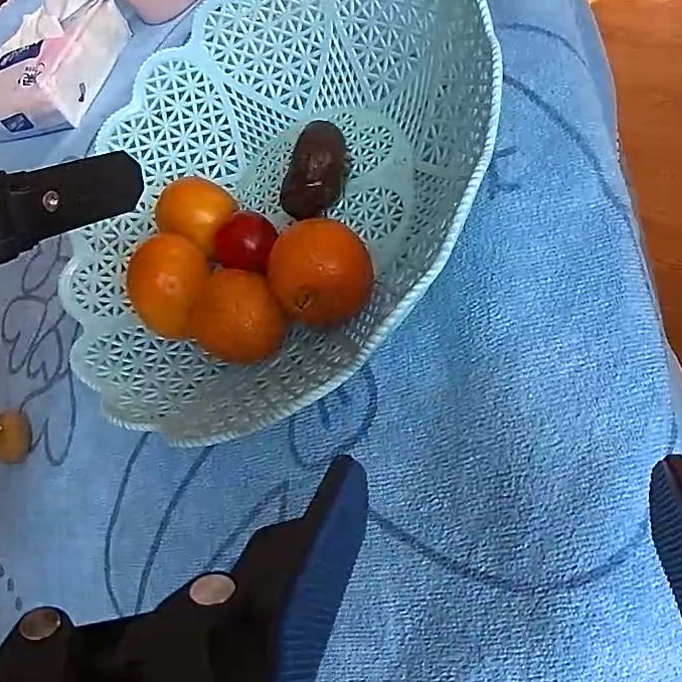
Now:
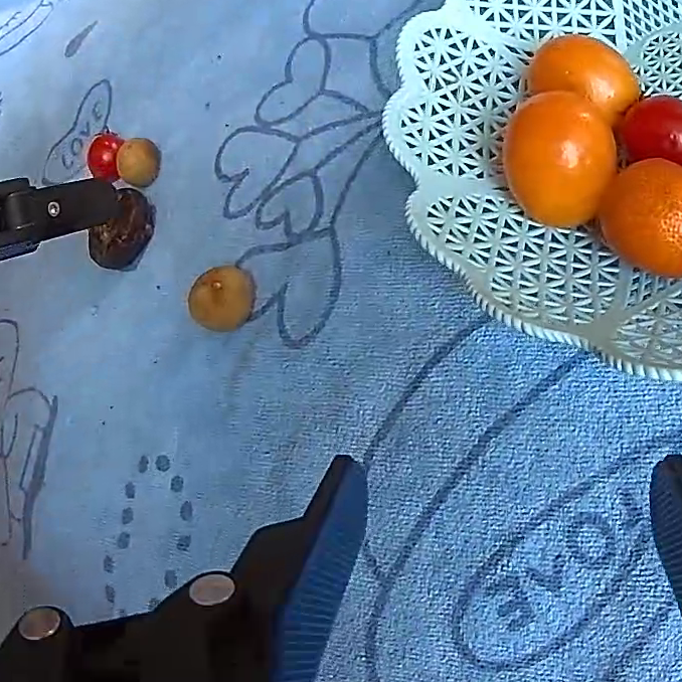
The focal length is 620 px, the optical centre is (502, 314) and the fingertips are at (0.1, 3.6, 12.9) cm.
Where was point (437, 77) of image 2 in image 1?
[100, 239]
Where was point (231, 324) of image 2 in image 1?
[17, 456]
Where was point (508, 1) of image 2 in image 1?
[150, 157]
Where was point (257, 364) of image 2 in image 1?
[38, 484]
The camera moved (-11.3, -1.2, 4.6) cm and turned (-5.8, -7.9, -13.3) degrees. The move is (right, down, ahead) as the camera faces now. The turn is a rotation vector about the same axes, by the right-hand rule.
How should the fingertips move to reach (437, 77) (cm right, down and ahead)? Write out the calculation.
Same point in image 1: (100, 239)
Lens distortion: too large to triangulate
Depth by eye ≈ 21.0 cm
Right of the camera ≈ -2.4 cm
Down from the camera ≈ -8.5 cm
Offset = (right, down, depth) - fingertips = (-2.4, -8.5, 21.0) - (0.1, 3.6, 12.9) = (-2.5, -12.1, 8.1) cm
Would the fingertips close on that exact spot? no
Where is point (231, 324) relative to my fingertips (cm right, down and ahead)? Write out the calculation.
Same point in image 1: (17, 456)
Lens distortion: too large to triangulate
Depth by eye ≈ 22.8 cm
Right of the camera ≈ -10.7 cm
Down from the camera ≈ 0.4 cm
Offset = (right, down, depth) - fingertips = (-10.7, 0.4, 22.8) - (0.1, 3.6, 12.9) = (-10.8, -3.2, 9.9) cm
Would the fingertips close on that exact spot? no
